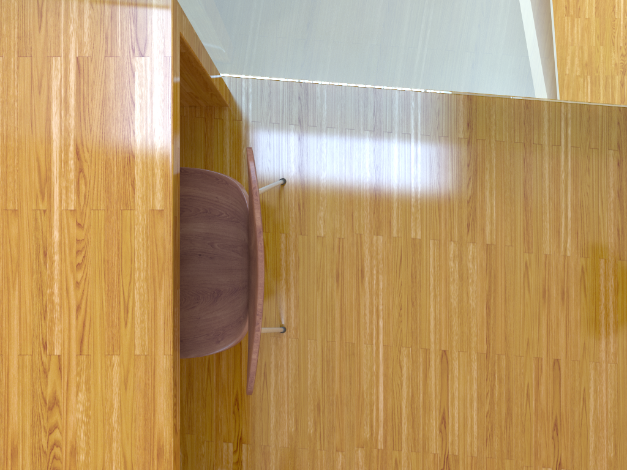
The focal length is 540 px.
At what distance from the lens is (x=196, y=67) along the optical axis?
1146 mm

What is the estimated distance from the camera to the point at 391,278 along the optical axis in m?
1.50

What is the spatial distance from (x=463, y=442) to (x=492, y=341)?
0.95 feet

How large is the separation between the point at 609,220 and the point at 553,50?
0.61m

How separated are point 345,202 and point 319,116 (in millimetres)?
248

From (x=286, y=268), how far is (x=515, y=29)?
817 mm

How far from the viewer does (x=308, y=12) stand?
1.03m

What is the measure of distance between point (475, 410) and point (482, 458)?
132mm

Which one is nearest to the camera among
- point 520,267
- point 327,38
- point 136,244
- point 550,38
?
point 136,244

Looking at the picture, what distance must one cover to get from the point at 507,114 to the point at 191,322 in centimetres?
102

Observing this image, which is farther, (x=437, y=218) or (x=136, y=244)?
(x=437, y=218)

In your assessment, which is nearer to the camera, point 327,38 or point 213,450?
point 327,38

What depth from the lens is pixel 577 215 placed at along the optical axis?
150 centimetres

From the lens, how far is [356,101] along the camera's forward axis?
1.50 metres

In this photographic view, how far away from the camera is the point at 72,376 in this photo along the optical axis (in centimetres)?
90

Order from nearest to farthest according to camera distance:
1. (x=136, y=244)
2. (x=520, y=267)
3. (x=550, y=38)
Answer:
(x=136, y=244) → (x=550, y=38) → (x=520, y=267)

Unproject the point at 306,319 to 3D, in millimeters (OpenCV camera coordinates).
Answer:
(-20, 233, 1504)

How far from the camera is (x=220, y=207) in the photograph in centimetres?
113

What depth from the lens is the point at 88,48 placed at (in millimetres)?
900

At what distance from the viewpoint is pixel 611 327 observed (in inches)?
59.2

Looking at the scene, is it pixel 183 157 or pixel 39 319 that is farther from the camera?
pixel 183 157

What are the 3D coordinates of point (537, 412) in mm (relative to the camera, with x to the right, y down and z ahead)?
(620, 493, 1504)

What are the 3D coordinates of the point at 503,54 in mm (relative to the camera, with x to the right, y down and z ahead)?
(409, -389, 1171)
